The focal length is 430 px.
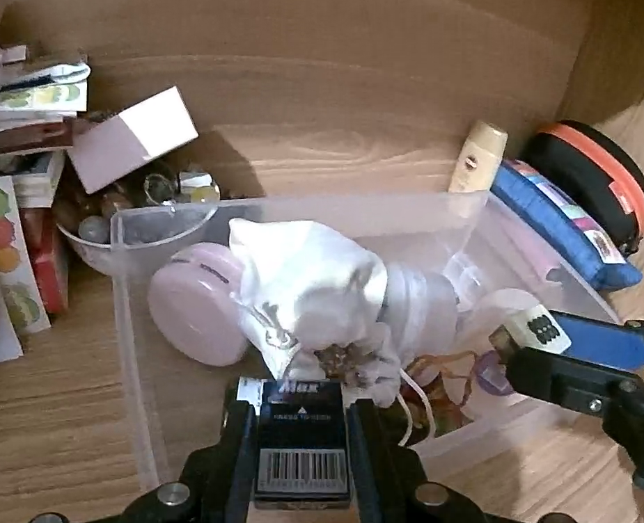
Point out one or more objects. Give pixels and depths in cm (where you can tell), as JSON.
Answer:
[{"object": "white pouch", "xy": [312, 288], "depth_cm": 15.8}, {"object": "pink round case", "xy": [194, 312], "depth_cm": 19.5}, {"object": "small black box", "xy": [302, 448], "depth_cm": 11.3}, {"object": "clear bin", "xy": [138, 357]}, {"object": "desk", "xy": [41, 413], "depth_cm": 17.6}]

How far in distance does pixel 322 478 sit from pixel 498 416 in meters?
0.076

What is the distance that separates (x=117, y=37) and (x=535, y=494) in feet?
1.243

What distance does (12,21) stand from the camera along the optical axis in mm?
186

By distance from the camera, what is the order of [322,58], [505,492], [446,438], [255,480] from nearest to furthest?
[255,480], [446,438], [505,492], [322,58]

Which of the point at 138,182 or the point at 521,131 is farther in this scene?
the point at 521,131

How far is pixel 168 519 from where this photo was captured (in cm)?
6.5

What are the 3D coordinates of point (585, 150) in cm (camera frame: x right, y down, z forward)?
(26.3, -11.8, 36.4)

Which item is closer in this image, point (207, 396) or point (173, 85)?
point (207, 396)

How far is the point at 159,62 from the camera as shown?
10.09 inches

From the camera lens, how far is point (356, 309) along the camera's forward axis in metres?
0.156

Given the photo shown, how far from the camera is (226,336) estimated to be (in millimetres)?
199

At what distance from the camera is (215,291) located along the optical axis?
0.613 feet

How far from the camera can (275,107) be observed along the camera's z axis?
0.317m

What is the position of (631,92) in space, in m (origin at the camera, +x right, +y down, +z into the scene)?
(0.335, -0.194, 0.350)

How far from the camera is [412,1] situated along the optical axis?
0.987 ft

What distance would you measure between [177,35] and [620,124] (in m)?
0.439

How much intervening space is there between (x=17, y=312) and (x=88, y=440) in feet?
0.281
